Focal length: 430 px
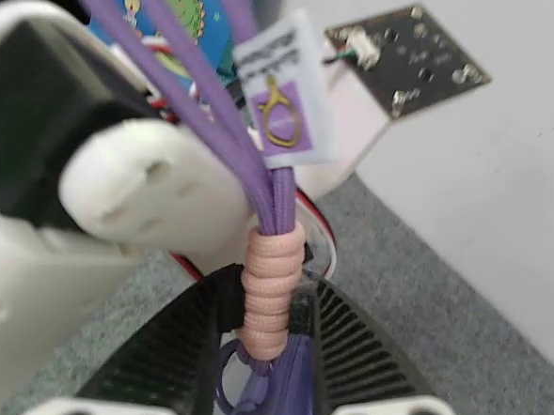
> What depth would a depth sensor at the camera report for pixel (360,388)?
8.2 cm.
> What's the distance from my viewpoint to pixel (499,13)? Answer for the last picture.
31.7 cm.
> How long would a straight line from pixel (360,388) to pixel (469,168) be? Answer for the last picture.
37.3 cm.
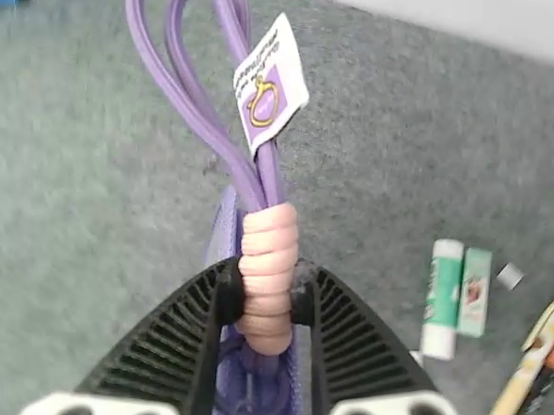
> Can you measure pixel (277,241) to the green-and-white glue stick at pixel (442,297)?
20.8 cm.
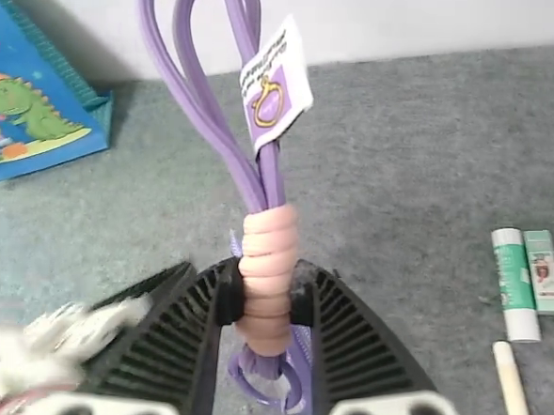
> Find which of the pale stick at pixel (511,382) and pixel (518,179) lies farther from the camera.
Pixel (518,179).
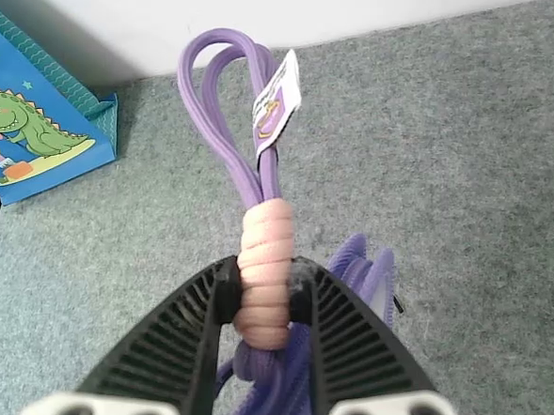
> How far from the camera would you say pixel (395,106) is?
32.4 cm.
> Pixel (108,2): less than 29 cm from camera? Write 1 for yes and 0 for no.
0
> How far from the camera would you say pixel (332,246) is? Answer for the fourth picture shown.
32.6 cm.
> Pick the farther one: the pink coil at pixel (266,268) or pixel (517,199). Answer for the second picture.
Pixel (517,199).
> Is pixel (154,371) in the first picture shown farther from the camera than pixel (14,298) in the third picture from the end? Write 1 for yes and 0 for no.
0
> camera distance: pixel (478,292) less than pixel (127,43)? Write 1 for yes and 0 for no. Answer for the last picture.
1
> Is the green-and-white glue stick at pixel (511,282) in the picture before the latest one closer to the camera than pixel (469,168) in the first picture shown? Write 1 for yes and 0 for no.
1
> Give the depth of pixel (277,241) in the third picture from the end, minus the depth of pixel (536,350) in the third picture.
-17.4 cm.
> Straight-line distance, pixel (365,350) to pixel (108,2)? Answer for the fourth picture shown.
40.3 cm.
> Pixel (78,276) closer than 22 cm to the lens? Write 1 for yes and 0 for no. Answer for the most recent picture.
0
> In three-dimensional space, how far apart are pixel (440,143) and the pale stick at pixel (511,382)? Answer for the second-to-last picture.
19.3 cm.
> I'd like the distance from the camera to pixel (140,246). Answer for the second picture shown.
34.8 cm.
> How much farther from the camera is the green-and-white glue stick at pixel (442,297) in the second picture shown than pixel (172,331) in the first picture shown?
18.8 cm.
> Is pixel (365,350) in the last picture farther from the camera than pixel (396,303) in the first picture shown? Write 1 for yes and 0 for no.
0
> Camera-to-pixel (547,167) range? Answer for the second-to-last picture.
32.7 cm.
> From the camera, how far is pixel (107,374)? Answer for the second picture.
8.5 cm.
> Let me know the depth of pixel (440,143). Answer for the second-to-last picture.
37.0 cm.
